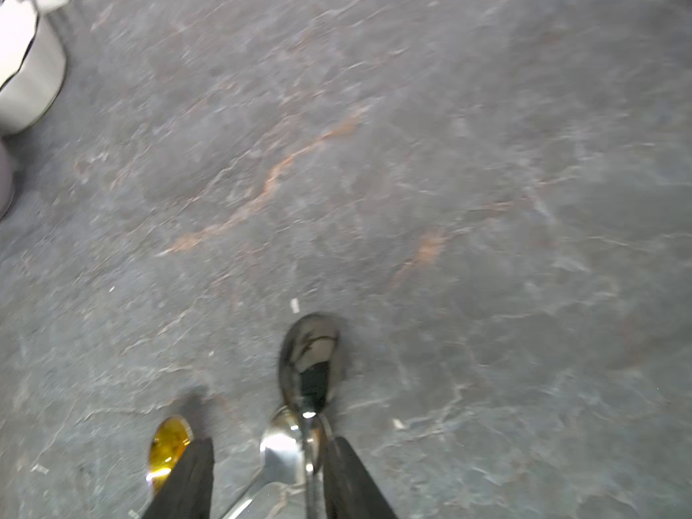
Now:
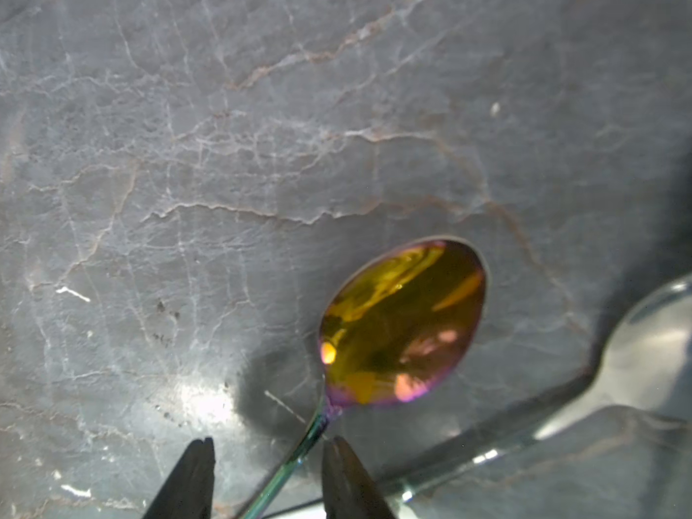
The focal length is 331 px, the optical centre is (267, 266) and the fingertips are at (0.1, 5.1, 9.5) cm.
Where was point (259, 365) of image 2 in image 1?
[127, 495]
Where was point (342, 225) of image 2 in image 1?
[160, 411]
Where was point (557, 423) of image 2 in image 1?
[250, 497]
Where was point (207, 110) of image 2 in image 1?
[107, 365]
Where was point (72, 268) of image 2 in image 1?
[41, 454]
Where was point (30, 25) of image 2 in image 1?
[39, 336]
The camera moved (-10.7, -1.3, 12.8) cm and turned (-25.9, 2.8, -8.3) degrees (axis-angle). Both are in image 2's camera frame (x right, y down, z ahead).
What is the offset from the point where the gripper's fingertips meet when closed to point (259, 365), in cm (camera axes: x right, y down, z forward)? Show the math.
Match in image 1: (127, 495)
Lens distortion: small
Without the rotation = (127, 495) rotated by (25.9, -2.8, 8.3) degrees = (114, 301)
Disparity in x = 114 − 259 = -145 px
Pixels from centre = 114 − 267 = -153 px
Depth = (focal length × move right − pixels from centre × move ahead) / disparity = (331 × (-10.7) − (-153) × 12.8) / (-145) = (-3541.7 − (-1958.4)) / (-145) = -1583.3 / (-145) = 10.9 cm
Right of the camera ≈ -0.3 cm
Down from the camera ≈ 3.0 cm
From the fingertips = (right, down, depth) − fingertips = (-0.3, 3.0, 10.9) − (0.1, 5.1, 9.5) = (-0.4, -2.1, 1.4) cm
Between the fingers? no
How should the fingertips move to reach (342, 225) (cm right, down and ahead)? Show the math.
Match in image 1: (160, 411)
Lens distortion: small
Without the rotation = (160, 411) rotated by (25.9, -2.8, 8.3) degrees = (142, 238)
Disparity in x = 142 − 342 = -200 px
Pixels from centre = 142 − 267 = -125 px
Depth = (focal length × move right − pixels from centre × move ahead) / disparity = (331 × (-10.7) − (-125) × 12.8) / (-200) = (-3541.7 − (-1600)) / (-200) = -1941.7 / (-200) = 9.7 cm
Right of the camera = (x − centre x) × depth / focal length = (342 − 267) × 9.7 / 331 = 2.2 cm
Down from the camera = (y − centre y) × depth / focal length = (225 − 266) × 9.7 / 331 = -1.2 cm
From the fingertips = (right, down, depth) − fingertips = (2.2, -1.2, 9.7) − (0.1, 5.1, 9.5) = (2.1, -6.3, 0.2) cm
Between the fingers? no
